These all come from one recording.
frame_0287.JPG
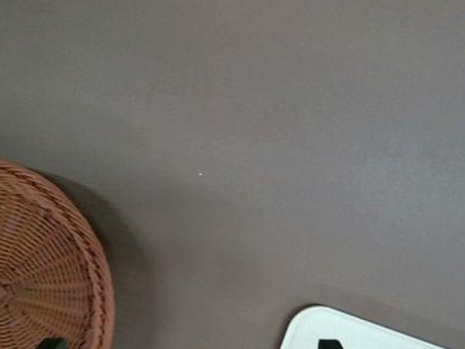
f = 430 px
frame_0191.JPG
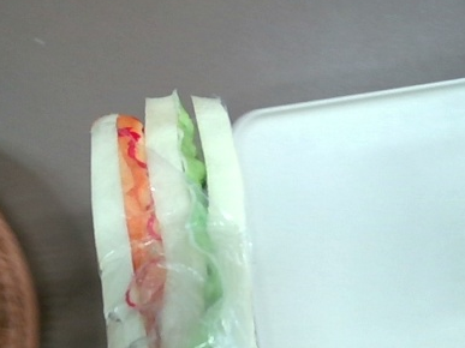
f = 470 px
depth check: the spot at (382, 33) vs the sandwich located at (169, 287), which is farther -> spot at (382, 33)
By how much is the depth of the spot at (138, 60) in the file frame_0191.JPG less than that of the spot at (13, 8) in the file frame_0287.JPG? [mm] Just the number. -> 68
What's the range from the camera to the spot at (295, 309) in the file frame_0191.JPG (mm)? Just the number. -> 390
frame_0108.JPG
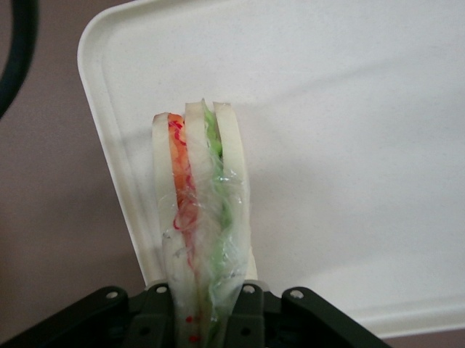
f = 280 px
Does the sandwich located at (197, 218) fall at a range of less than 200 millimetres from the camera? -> yes
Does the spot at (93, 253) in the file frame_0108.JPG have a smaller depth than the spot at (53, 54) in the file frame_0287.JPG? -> yes
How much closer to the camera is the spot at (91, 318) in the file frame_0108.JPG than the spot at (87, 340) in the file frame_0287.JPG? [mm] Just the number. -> 322
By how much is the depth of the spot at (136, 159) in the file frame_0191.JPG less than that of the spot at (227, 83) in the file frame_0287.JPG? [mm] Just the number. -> 293
